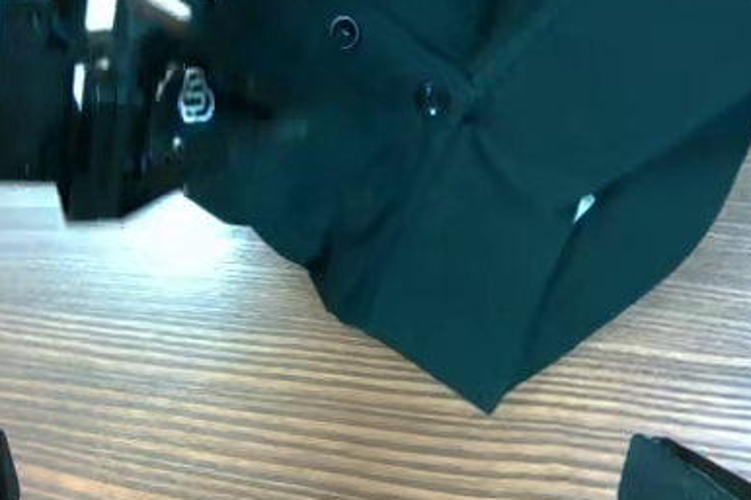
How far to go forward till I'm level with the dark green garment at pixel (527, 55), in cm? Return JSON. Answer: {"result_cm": 19.4}
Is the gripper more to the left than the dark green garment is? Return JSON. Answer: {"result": true}
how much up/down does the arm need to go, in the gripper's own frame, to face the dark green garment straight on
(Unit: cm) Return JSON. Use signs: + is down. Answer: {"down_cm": -3.0}
